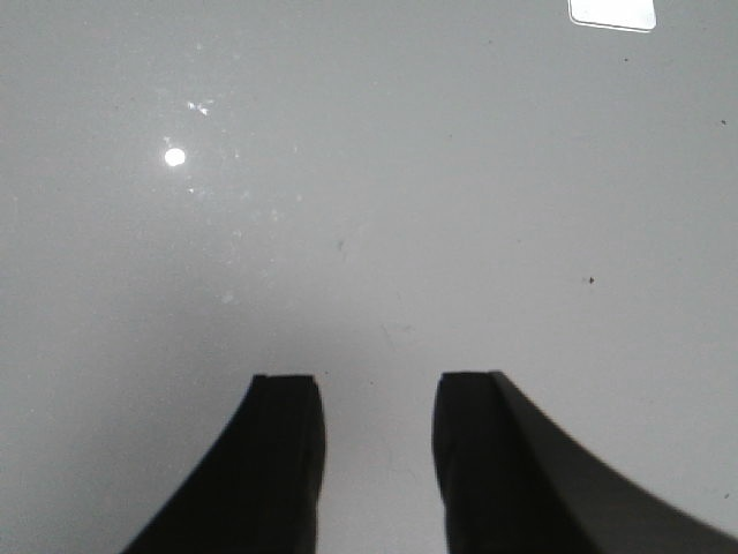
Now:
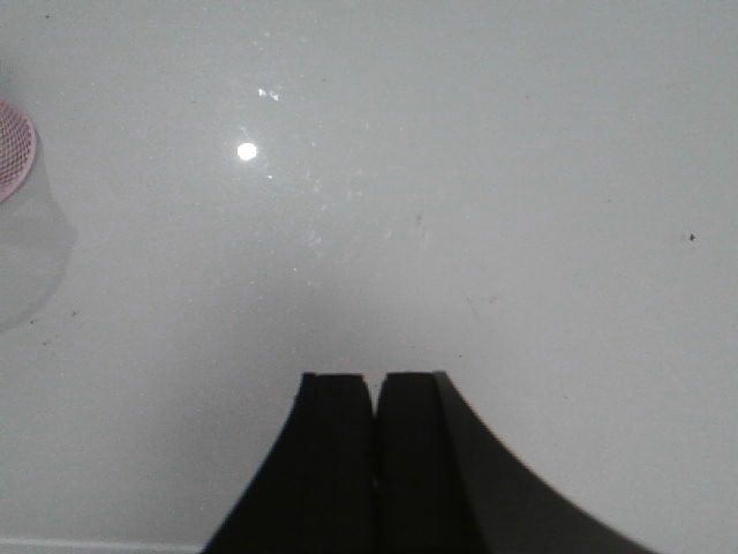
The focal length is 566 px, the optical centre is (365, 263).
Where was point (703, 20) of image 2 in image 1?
[613, 81]
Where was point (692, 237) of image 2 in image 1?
[591, 280]
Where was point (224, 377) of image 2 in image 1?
[124, 396]
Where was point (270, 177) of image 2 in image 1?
[192, 190]
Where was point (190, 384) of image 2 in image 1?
[86, 402]
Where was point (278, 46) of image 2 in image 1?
[210, 61]
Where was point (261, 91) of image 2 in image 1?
[189, 104]
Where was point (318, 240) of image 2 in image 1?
[237, 258]
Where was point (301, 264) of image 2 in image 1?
[217, 282]
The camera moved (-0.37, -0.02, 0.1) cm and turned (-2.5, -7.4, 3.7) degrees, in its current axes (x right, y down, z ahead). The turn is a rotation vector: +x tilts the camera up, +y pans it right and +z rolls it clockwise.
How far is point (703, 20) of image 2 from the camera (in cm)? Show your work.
Match in image 1: (613, 81)
Lens distortion: small
Corrected for the turn = (613, 81) rotated by (2.5, 7.4, -3.7) degrees = (696, 20)
Disparity in x = 696 - 703 = -7 px, too small to triangulate
Depth by eye ≈ 36.7 cm
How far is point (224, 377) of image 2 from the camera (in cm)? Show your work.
Match in image 1: (124, 396)
Lens distortion: small
Corrected for the turn = (124, 396) rotated by (2.5, 7.4, -3.7) degrees = (216, 377)
Disparity in x = 216 - 224 = -8 px, too small to triangulate
Depth by eye ≈ 30.4 cm
